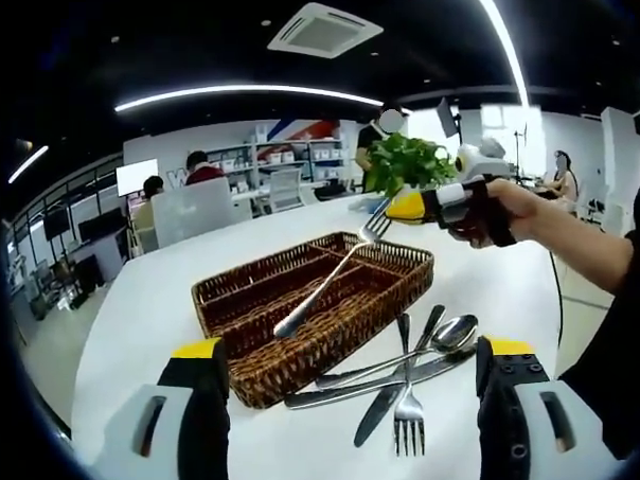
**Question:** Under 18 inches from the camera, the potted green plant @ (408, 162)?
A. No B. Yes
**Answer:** A

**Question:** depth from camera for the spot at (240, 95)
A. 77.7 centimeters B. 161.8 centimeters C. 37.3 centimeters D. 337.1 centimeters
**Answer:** D

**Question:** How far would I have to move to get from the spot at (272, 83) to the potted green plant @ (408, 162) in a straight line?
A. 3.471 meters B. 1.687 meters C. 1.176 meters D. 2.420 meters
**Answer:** A

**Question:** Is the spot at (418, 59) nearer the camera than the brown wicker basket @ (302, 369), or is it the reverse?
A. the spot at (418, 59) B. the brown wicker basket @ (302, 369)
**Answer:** B

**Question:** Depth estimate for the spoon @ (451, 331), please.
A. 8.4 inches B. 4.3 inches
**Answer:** A

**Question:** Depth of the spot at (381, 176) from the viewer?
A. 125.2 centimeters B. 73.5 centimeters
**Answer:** B

